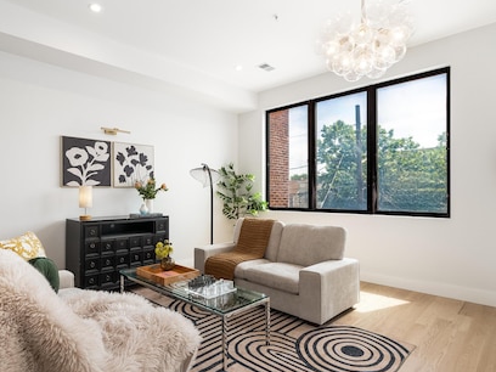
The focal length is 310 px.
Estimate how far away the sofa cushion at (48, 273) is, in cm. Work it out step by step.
Edge pixels: (29, 260), (57, 291)
Physical size ≈ 27.8 cm
Size in pixels = √((57 - 29)² + (291 - 260)²) = 42 px
Distance = focal length × physical size / size in pixels = 310 × 27.8 / 42 = 205.2 cm
